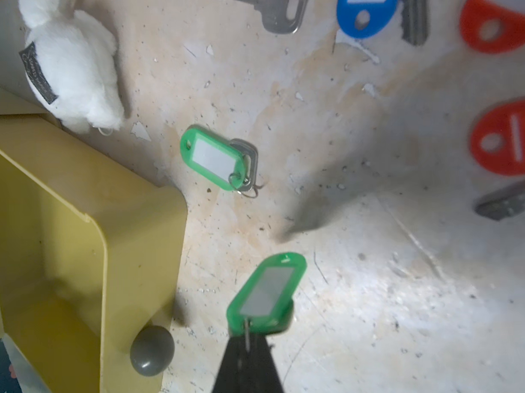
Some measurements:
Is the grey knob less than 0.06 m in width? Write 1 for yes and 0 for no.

1

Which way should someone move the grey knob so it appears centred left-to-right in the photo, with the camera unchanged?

Right

